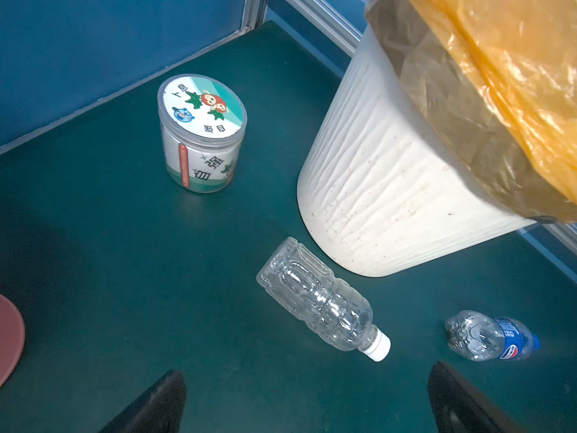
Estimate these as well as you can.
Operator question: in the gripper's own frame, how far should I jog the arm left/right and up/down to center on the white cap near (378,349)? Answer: Shift 8 centimeters right and 13 centimeters down.
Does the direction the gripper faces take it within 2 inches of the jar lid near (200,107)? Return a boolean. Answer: False
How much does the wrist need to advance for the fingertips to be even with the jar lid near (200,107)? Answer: Roughly 20 centimeters ahead of the tips.
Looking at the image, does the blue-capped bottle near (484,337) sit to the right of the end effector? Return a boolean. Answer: True
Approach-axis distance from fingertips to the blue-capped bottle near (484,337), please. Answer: Estimated 16 centimeters.
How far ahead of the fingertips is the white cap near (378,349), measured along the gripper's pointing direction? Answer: About 12 centimeters.
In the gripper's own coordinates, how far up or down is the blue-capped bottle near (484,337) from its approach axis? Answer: The gripper should go 17 centimeters down.
